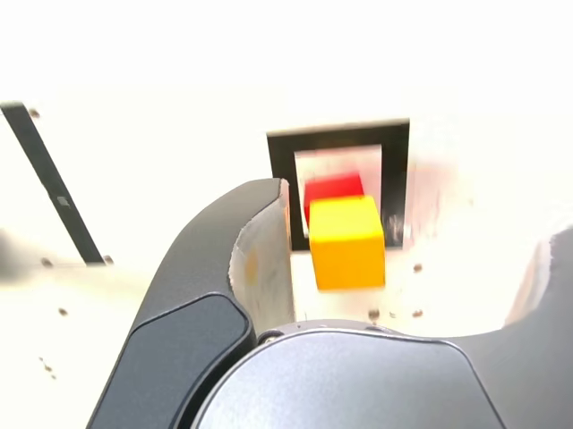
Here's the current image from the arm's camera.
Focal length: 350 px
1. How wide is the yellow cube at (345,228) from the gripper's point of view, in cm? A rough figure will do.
About 4 cm across.
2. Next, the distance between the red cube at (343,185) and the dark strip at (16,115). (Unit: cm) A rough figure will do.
I get 24 cm.
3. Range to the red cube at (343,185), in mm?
249 mm or so.
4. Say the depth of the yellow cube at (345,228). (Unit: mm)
Maybe 201 mm.
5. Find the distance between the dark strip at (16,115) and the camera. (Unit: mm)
Depth: 254 mm.
